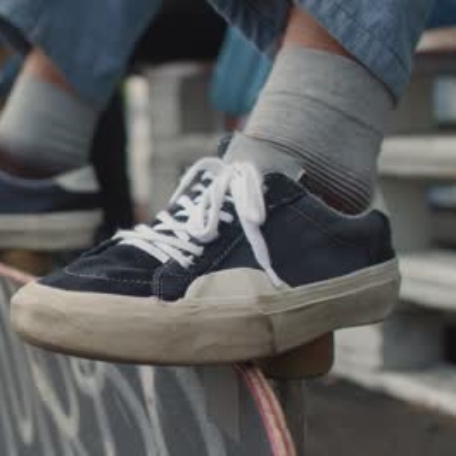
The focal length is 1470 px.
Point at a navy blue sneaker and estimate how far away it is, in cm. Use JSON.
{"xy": [220, 275], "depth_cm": 100.8}
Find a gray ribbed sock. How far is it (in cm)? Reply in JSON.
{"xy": [325, 123], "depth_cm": 108.5}
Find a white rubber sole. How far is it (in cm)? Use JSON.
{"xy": [199, 322], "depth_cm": 98.4}
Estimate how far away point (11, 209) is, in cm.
136.4
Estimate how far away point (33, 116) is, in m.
1.389
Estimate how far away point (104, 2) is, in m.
1.345
